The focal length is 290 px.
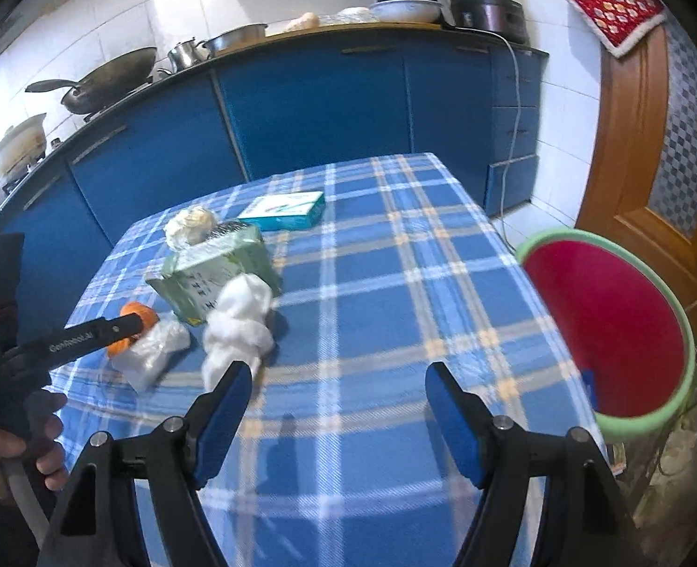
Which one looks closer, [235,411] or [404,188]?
[235,411]

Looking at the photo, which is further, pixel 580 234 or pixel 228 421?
pixel 580 234

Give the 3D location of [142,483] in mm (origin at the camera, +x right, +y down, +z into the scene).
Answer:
(-140, 135, 120)

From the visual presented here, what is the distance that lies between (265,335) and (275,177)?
1.038 ft

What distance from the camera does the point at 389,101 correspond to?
0.631 meters

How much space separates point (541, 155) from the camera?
1.011 metres

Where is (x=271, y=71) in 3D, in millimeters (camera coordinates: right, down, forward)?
(-159, -452, 471)

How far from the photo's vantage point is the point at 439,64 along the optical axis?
1.994 feet

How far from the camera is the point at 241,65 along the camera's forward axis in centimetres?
43.4

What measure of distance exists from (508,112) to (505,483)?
1.176 m

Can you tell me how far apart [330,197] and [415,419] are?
26.5cm

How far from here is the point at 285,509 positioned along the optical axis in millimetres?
113

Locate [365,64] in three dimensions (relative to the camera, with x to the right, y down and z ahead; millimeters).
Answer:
(45, -528, 542)

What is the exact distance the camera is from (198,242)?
0.290 meters

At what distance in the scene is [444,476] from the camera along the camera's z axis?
11.4 cm

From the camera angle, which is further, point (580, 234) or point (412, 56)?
point (412, 56)

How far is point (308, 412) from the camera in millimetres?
153

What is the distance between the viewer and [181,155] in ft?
1.621

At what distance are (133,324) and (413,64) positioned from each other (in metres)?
0.813

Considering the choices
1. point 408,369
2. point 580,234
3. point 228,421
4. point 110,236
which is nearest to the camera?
point 228,421

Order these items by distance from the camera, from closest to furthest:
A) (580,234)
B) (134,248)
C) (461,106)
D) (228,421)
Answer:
(228,421) → (580,234) → (134,248) → (461,106)

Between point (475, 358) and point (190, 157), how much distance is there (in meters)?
0.629

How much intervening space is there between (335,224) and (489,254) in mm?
151
